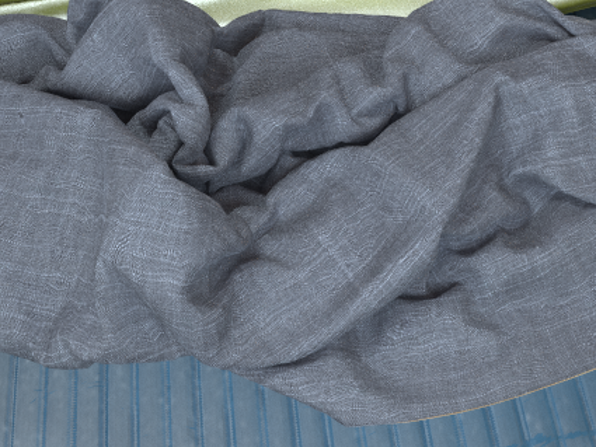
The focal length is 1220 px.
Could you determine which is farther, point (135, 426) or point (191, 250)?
point (135, 426)

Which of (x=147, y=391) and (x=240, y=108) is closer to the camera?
(x=240, y=108)

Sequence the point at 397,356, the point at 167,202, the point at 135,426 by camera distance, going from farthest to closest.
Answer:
the point at 135,426 → the point at 397,356 → the point at 167,202

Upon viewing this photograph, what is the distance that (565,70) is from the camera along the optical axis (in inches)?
42.4

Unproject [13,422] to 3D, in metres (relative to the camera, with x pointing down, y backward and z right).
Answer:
(0.16, -1.15, -0.24)

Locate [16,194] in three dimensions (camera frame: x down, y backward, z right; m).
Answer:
(-0.03, -1.07, -0.23)

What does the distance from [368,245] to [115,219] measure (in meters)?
0.21

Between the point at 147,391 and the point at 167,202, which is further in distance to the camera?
the point at 147,391

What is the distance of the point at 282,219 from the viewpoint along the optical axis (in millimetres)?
1069

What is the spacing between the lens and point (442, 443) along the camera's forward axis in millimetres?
1078

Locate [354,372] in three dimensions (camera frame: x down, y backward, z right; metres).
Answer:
(0.11, -1.01, 0.04)

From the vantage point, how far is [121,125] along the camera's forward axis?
1046mm

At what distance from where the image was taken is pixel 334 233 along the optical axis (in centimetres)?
104

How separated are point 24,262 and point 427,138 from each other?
0.34 meters

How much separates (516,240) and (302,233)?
0.18 m

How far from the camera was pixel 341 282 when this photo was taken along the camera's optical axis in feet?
3.37

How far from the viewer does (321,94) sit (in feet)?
3.53

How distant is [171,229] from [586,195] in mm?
349

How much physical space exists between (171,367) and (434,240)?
0.93ft

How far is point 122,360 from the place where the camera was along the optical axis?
100 centimetres

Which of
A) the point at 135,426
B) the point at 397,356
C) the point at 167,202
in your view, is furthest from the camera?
the point at 135,426

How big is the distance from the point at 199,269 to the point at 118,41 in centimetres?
25

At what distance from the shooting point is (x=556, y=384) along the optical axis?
1088 mm
